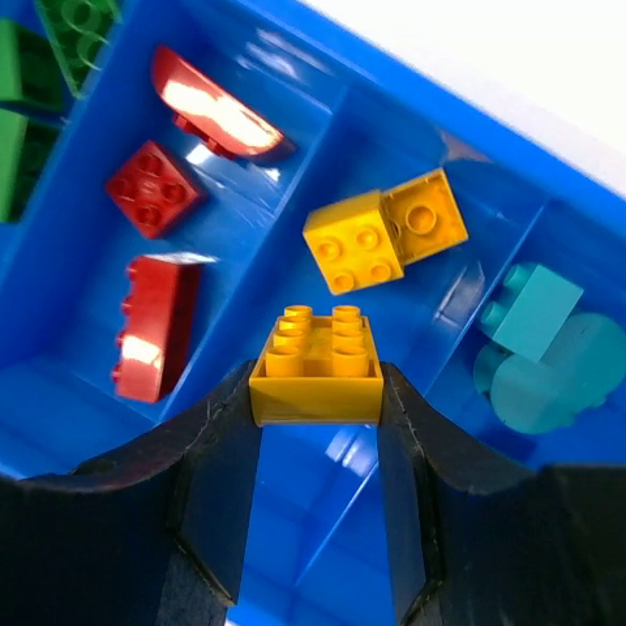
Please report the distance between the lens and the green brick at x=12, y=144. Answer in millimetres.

216 millimetres

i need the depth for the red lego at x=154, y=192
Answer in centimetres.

22.8 centimetres

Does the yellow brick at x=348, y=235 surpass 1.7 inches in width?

no

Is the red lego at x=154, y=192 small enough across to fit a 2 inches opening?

yes

